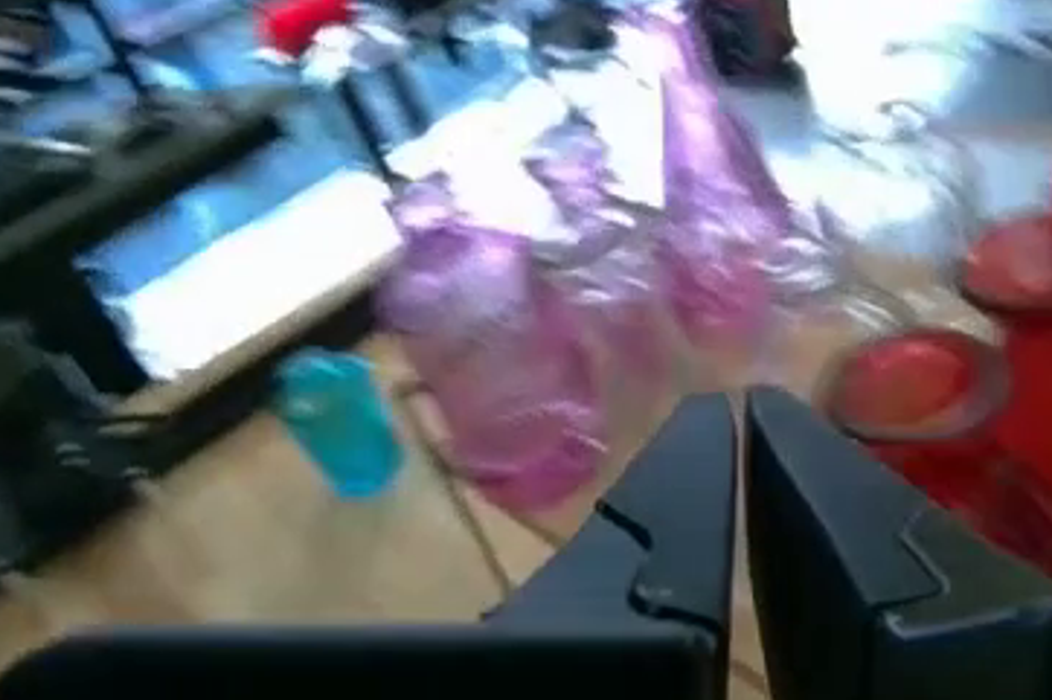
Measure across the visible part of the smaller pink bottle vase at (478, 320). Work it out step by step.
True span ≈ 13.2 cm
Opposite edges: (415, 183), (560, 500)
Span in the image = √((560 − 415)² + (500 − 183)²) = 349 px
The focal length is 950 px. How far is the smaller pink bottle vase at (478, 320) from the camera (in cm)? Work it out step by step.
Depth = focal length × true span ÷ span in the image = 950 × 13.2 ÷ 349 = 35.9 cm
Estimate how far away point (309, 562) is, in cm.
61.9
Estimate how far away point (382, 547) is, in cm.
60.7
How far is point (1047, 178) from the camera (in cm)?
234.5
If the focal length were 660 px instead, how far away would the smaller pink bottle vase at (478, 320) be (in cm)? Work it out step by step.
Depth = focal length × true span ÷ span in the image = 660 × 13.2 ÷ 349 = 25.0 cm
